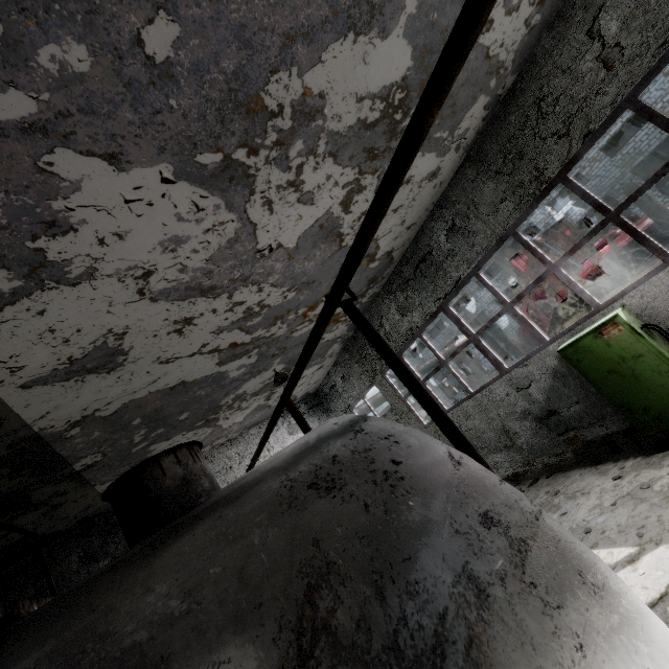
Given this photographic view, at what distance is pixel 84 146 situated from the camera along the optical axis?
3080 millimetres

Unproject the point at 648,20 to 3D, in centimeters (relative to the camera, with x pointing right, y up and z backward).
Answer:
(463, 463, -493)

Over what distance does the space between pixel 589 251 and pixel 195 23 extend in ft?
53.7

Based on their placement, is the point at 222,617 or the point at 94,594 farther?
the point at 94,594

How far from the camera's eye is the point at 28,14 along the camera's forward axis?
2303 mm

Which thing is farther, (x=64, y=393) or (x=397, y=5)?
(x=64, y=393)

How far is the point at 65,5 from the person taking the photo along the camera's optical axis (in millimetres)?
2371

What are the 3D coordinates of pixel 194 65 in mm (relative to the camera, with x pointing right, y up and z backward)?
(-1298, 2504, -3111)

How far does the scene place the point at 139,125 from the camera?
322cm

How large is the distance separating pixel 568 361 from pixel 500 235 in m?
3.06

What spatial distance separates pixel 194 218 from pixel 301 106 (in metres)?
1.95

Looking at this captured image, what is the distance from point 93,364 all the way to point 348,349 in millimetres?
9182

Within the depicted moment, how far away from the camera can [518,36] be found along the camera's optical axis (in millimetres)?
5492

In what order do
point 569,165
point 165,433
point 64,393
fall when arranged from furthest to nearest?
point 165,433, point 569,165, point 64,393

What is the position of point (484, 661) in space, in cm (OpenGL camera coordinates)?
(56, -121, -124)

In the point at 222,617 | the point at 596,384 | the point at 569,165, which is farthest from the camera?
the point at 596,384

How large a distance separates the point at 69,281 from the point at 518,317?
8.51 metres

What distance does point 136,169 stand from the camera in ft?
11.5

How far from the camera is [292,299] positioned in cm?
780

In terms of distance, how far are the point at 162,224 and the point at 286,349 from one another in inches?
243

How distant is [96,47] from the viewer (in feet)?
8.63

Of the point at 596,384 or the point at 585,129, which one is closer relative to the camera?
the point at 585,129

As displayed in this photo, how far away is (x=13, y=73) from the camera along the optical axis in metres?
2.47
